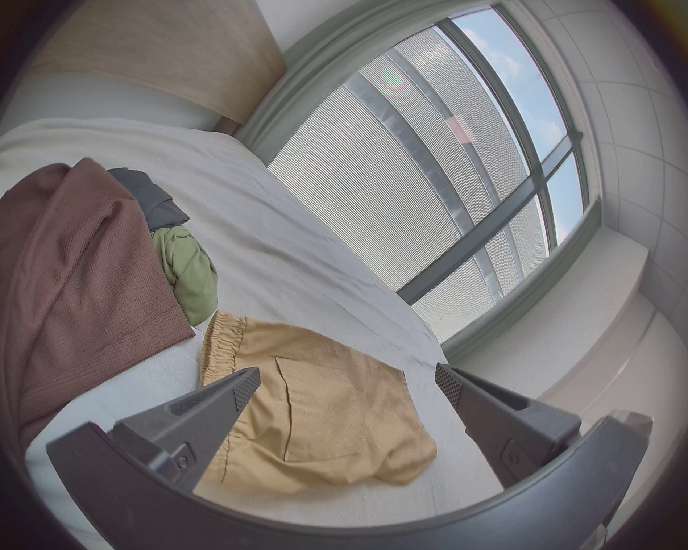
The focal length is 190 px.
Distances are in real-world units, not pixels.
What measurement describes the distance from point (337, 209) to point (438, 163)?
740 millimetres

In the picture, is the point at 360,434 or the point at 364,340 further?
the point at 364,340

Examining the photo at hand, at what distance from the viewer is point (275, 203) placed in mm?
633

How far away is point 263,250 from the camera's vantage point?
0.388 m

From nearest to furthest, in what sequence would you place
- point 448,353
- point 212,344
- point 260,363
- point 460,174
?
1. point 212,344
2. point 260,363
3. point 460,174
4. point 448,353

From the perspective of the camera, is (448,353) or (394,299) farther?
(448,353)

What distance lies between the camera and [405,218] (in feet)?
3.988

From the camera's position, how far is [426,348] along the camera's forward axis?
3.004 feet

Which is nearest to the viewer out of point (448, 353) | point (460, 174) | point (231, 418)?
point (231, 418)

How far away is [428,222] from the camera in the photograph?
1239 millimetres

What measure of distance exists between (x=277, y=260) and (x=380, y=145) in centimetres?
100.8

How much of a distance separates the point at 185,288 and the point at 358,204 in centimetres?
111.7

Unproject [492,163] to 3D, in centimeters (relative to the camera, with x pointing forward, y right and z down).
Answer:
(103.1, 109.3, -82.2)

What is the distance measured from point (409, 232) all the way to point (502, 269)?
37.53 inches

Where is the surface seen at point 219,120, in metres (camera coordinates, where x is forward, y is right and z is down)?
(0.619, -0.580, -0.723)

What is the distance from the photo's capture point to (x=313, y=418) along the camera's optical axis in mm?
160

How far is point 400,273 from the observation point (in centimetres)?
143.4

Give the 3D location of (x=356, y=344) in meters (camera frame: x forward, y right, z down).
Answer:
(0.428, 0.029, 0.165)

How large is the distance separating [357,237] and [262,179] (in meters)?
0.720

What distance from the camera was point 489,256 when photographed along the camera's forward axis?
4.182 feet

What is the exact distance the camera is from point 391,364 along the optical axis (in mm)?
495

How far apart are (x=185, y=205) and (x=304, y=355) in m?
0.331

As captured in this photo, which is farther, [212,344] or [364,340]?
[364,340]
